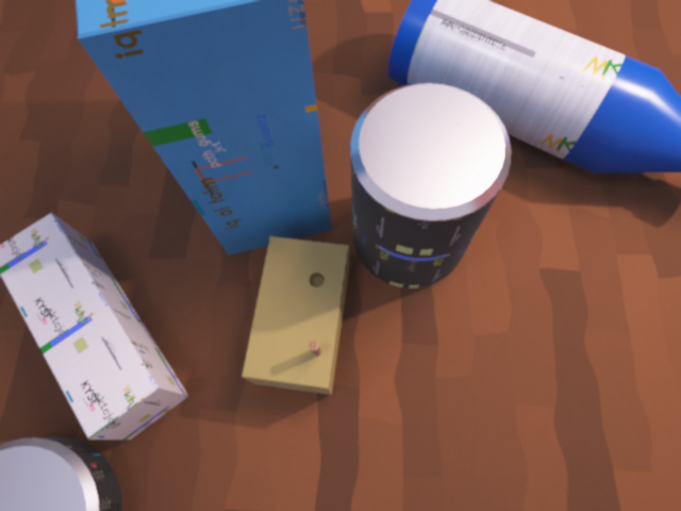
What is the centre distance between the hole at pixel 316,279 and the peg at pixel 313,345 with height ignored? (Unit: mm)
41 millimeters
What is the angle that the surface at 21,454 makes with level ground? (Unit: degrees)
0 degrees
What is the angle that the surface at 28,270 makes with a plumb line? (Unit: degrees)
90 degrees
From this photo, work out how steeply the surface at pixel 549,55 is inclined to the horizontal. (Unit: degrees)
13 degrees
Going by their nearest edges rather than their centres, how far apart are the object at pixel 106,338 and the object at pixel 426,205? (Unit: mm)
133 millimeters
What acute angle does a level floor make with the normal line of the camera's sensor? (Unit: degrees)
69 degrees
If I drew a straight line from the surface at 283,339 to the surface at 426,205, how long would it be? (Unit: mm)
112 millimeters
